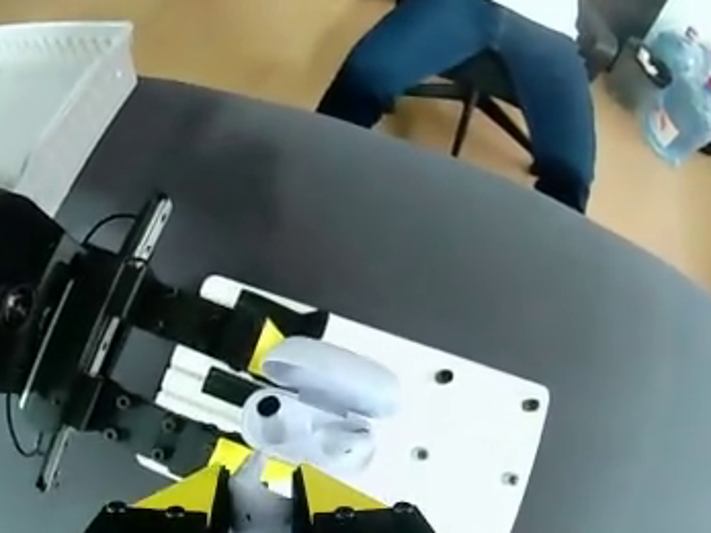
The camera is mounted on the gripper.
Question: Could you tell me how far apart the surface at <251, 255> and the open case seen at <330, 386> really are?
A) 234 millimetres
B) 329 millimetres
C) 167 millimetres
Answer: A)

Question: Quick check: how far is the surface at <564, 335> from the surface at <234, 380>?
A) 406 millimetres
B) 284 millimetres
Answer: B)

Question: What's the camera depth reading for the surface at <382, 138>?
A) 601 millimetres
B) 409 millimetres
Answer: B)

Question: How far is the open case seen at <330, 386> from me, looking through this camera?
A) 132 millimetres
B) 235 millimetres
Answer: A)

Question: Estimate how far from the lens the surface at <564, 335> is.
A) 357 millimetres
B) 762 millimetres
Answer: A)

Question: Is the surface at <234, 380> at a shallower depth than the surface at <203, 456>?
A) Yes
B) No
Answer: B)

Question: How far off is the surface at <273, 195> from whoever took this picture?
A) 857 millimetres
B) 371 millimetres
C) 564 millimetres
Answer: B)

